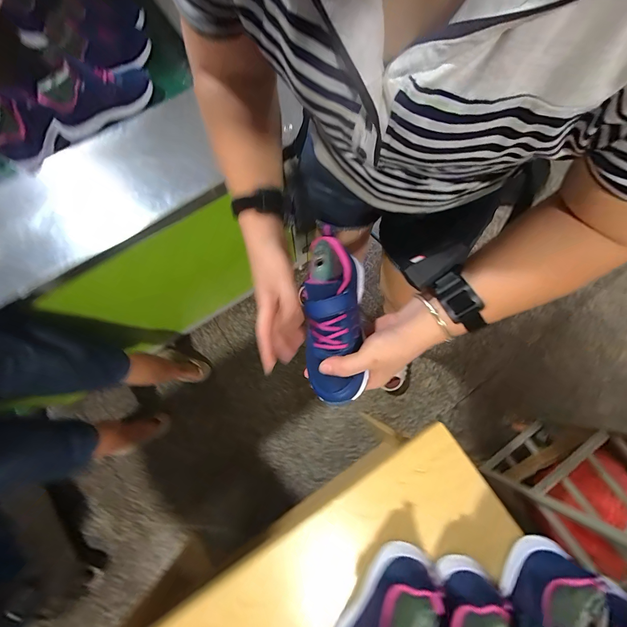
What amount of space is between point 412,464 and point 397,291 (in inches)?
16.34

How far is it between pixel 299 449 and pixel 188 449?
0.404 meters

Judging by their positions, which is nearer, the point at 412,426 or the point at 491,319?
the point at 491,319

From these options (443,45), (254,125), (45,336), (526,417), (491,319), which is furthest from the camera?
(526,417)

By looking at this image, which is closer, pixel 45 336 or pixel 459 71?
pixel 459 71

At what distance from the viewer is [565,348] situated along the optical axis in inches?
48.69

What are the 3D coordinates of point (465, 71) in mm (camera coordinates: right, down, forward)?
(89, -143, 176)

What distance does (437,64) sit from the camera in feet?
0.581

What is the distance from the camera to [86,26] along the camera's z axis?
635 mm

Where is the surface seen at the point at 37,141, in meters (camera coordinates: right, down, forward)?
(-0.559, -0.348, 0.606)

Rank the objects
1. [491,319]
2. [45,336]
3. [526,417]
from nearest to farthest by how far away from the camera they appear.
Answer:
[491,319] → [45,336] → [526,417]

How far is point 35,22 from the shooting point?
694 millimetres

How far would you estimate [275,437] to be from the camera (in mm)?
1150

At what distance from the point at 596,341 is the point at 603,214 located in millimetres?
1369

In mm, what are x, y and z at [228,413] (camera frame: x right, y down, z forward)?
(-333, 391, 1168)

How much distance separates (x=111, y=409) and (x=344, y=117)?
1.387m

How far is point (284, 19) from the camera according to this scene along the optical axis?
0.202m

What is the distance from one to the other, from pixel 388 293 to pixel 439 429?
0.407 metres

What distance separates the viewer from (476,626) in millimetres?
330

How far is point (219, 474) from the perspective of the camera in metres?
1.090

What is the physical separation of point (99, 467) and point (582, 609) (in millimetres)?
1369

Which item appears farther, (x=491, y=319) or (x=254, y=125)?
(x=254, y=125)

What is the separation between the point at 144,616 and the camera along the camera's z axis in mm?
798
